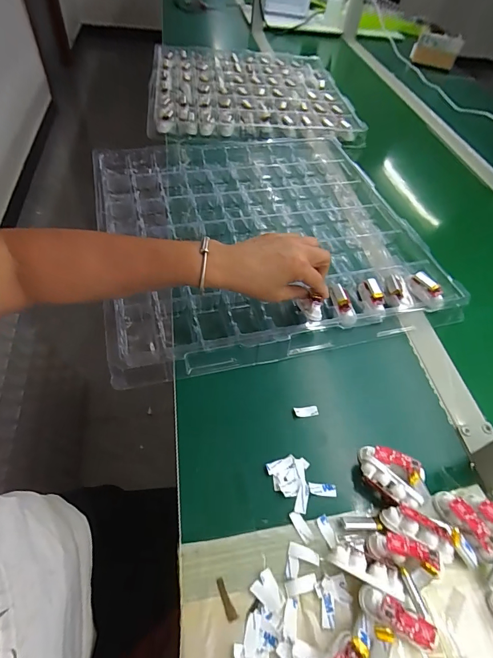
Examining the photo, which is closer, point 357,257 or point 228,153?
point 357,257

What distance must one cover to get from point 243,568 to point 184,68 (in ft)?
3.672

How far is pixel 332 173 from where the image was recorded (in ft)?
2.361

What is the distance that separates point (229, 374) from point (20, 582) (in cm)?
26.8

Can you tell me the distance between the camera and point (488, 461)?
0.358m

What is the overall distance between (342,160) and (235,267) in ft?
1.479

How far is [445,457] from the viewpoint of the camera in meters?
0.392

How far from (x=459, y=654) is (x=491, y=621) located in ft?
0.133

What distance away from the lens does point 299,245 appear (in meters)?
0.409

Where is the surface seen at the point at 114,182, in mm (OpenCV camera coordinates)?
(-229, -255, 631)

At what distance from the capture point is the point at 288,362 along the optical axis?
0.432 m

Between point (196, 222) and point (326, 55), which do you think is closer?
point (196, 222)

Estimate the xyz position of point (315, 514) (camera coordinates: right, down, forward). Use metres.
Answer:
(0.063, 0.170, 0.331)

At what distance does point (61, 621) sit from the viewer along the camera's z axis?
33.5 cm

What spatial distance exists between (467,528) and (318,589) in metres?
0.147

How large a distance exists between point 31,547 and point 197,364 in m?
0.240

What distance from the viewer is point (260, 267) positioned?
377mm

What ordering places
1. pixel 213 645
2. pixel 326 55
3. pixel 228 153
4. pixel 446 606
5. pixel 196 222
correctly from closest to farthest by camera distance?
pixel 213 645
pixel 446 606
pixel 196 222
pixel 228 153
pixel 326 55

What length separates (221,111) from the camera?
809 mm

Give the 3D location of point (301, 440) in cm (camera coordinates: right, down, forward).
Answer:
(5.7, 11.5, 37.3)

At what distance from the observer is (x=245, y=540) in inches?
12.40

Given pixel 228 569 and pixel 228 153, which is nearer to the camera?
pixel 228 569

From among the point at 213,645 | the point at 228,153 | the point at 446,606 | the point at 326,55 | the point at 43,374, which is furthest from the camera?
the point at 326,55
